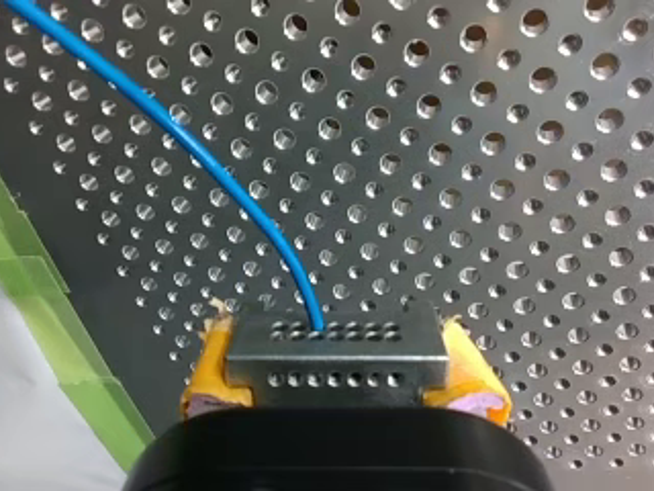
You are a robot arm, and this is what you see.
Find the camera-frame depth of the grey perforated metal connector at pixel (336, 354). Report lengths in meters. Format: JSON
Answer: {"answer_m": 0.106}
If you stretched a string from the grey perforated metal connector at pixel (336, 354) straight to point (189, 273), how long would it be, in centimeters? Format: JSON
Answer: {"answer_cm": 21.3}
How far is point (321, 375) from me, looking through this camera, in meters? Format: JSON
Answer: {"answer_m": 0.106}
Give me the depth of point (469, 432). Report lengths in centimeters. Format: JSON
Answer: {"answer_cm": 7.8}
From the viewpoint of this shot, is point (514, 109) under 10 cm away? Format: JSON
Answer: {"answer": false}
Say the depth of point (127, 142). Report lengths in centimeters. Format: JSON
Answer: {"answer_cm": 27.0}
